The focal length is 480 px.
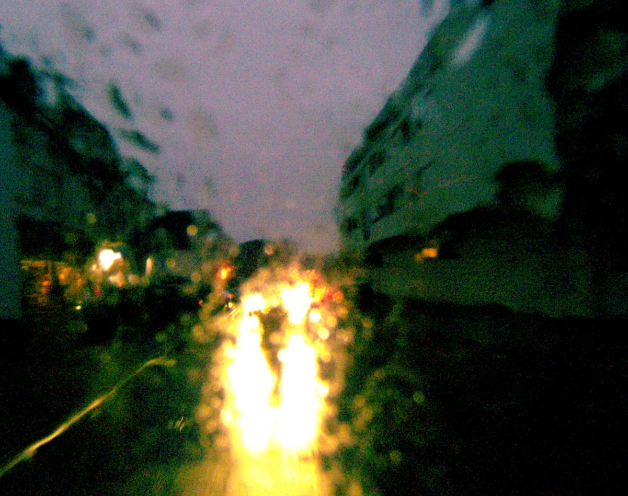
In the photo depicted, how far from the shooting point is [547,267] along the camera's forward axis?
44.6 ft

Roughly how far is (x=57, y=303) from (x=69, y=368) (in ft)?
32.6

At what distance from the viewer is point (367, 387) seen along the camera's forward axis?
7.94 m

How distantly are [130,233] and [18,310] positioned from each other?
1441 centimetres

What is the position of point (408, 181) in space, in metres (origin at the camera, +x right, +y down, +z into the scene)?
(4.24, -3.05, 23.50)

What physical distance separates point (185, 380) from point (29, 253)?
10.5 meters

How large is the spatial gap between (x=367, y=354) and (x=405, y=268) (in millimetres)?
15537

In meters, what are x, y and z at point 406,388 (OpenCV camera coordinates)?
(1.46, 2.29, 7.81)

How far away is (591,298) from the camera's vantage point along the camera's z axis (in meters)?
11.9

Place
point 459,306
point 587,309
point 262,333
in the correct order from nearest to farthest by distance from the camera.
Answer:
point 587,309, point 262,333, point 459,306

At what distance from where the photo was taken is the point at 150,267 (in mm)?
34256

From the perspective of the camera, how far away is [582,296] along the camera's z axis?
12.2 metres

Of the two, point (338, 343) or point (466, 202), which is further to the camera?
point (466, 202)

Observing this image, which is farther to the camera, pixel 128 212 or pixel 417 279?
pixel 128 212

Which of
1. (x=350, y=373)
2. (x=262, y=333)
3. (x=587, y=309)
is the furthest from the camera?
(x=262, y=333)

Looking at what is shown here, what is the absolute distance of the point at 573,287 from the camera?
41.0 feet

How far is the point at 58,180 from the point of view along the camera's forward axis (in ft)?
59.2

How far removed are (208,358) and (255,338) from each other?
4.94 m

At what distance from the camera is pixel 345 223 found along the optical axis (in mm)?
47225

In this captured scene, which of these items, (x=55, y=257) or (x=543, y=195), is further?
(x=55, y=257)

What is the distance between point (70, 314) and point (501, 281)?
16998mm

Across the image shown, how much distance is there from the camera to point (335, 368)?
9737mm

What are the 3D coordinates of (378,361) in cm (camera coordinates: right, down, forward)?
(134, 247, 1039)
